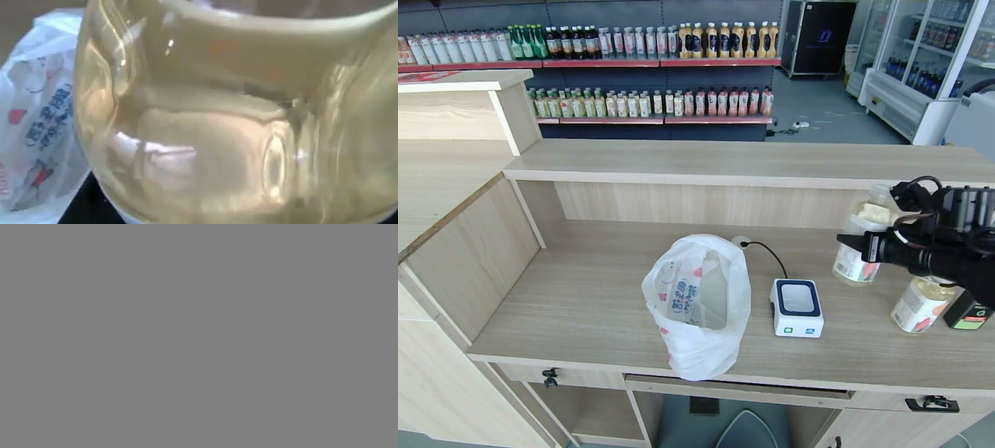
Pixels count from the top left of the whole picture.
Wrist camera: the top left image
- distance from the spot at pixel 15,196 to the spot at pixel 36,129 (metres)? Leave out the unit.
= 0.099
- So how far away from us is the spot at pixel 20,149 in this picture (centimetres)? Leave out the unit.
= 40.7
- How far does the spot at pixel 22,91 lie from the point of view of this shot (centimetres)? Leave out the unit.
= 42.4
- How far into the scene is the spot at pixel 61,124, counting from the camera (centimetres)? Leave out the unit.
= 42.4
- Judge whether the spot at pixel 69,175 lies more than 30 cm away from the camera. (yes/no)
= yes
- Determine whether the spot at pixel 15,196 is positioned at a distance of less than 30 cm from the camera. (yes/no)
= no
